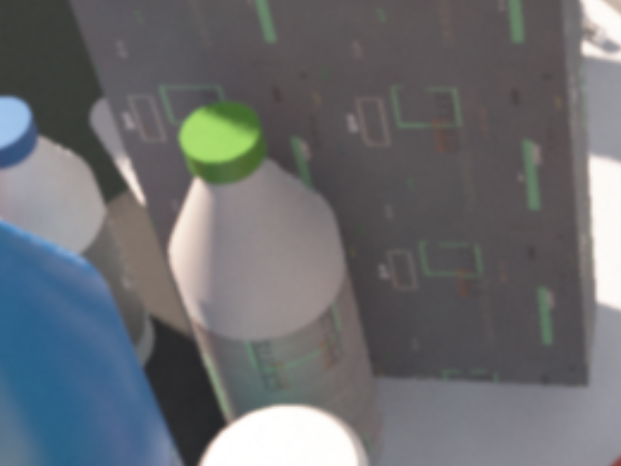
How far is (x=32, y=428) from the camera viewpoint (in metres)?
0.555

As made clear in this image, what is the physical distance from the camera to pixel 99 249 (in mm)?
798

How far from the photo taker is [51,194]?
0.769 m

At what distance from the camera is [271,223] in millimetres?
673

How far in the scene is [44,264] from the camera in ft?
1.844

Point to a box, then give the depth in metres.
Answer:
(354, 37), 0.661 metres

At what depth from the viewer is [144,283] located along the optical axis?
2.944 ft

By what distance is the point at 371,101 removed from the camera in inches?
27.02
